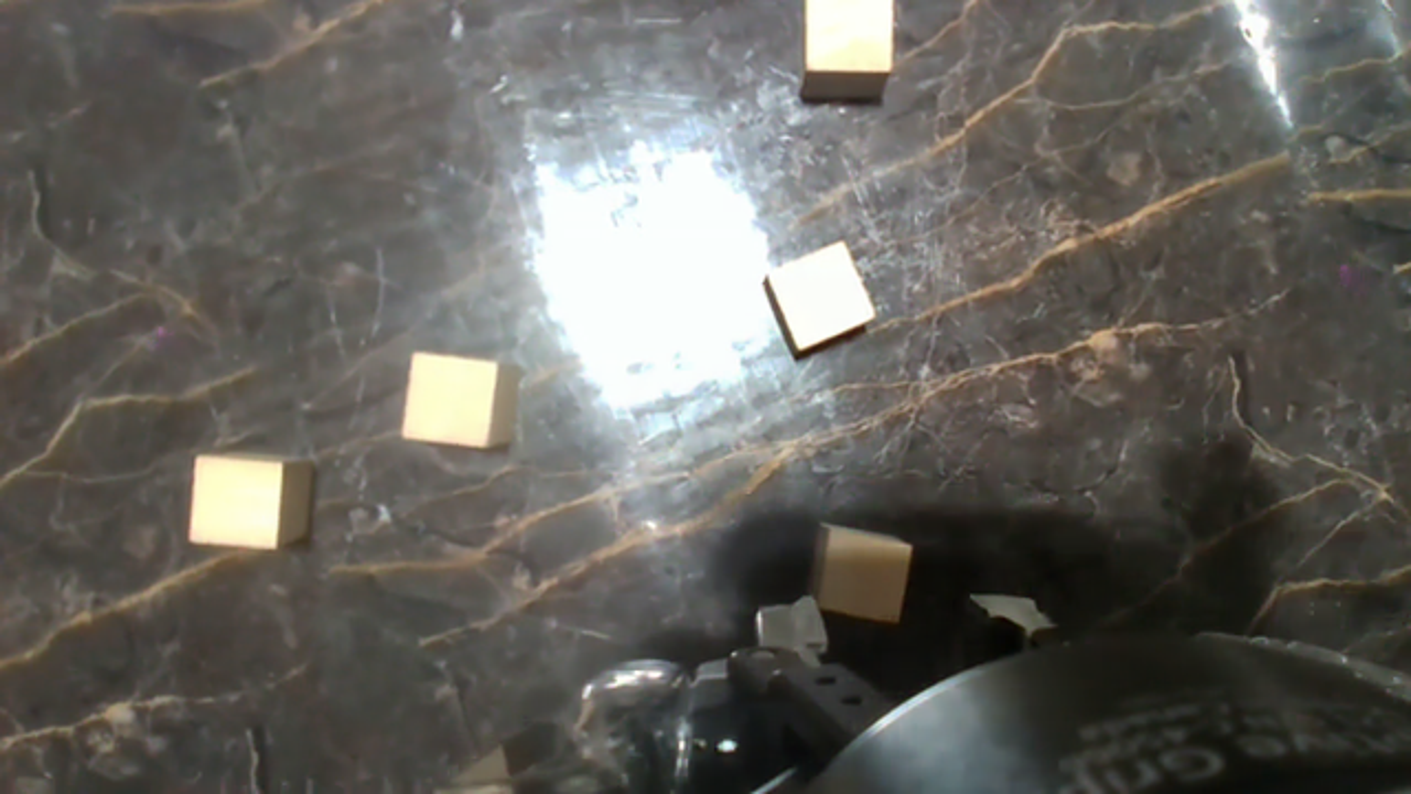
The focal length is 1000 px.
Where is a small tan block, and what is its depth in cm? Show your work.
Position in the image: (816, 287)
Endpoints: (780, 315), (861, 279)
Span in pixels = sqrt((861 - 780)^2 + (315 - 279)^2) = 89 px
Real span ≈ 2.0 cm
Distance from the camera = focal length * real span / span in pixels = 1000 * 2.0 / 89 = 22.5 cm
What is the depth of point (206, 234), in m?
0.244
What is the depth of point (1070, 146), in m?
0.247
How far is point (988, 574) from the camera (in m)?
0.247
